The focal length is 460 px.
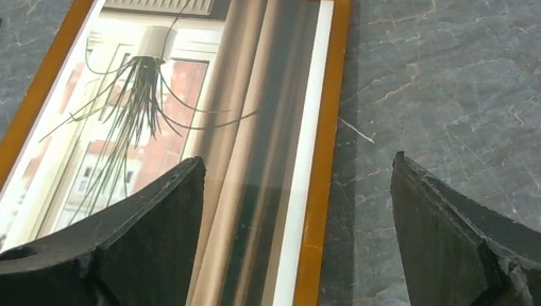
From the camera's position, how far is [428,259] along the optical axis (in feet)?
0.34

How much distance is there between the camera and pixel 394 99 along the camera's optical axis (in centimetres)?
49.3

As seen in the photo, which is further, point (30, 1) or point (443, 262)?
point (30, 1)

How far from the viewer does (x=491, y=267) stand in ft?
0.23

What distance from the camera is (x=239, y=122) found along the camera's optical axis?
19.86 inches

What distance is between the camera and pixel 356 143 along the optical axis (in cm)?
48.9

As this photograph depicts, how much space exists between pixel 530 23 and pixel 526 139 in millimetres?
138

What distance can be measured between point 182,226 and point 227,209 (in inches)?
13.92

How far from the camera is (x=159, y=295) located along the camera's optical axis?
0.11 meters

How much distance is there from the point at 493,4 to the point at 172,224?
0.51 meters

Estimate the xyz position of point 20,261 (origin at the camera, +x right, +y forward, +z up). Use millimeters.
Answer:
(-37, 72, -16)

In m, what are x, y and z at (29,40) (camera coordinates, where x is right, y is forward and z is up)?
(-0.349, 0.678, 0.164)

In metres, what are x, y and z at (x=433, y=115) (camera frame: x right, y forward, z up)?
(0.173, 0.476, 0.040)

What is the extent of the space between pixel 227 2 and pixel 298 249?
313 mm

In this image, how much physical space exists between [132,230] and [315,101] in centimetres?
42.0

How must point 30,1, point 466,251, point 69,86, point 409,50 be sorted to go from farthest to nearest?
point 30,1, point 69,86, point 409,50, point 466,251

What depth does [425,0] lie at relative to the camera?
1.711 feet

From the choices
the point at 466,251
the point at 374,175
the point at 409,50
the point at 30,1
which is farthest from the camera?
the point at 30,1

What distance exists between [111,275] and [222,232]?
393mm

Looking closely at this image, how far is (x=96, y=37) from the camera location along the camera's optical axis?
589 mm

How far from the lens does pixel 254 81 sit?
20.39 inches

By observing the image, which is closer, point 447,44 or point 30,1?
point 447,44

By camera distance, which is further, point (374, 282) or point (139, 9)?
point (139, 9)
